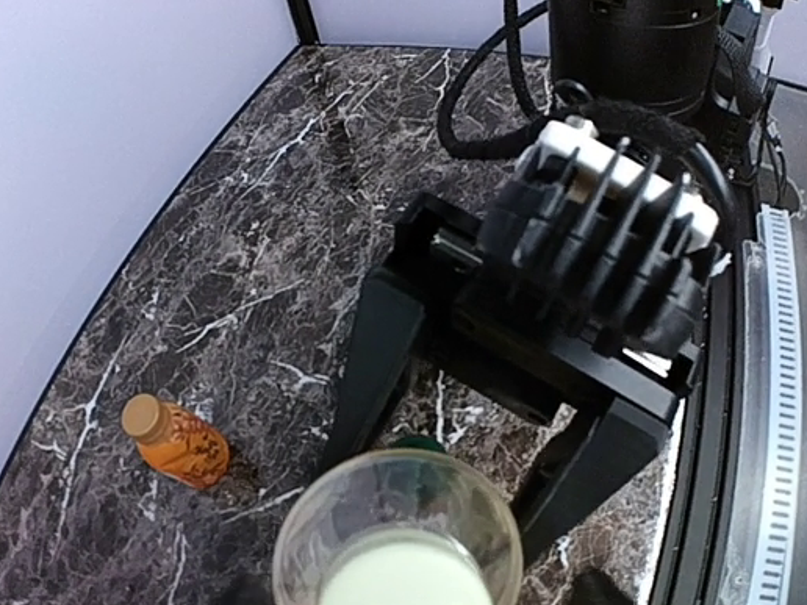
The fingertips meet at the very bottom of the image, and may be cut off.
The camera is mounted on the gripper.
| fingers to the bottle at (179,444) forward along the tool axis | 27.6 cm |
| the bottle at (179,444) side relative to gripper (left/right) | left |
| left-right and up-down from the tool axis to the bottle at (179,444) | 19.9 cm to the left / 18.6 cm down |
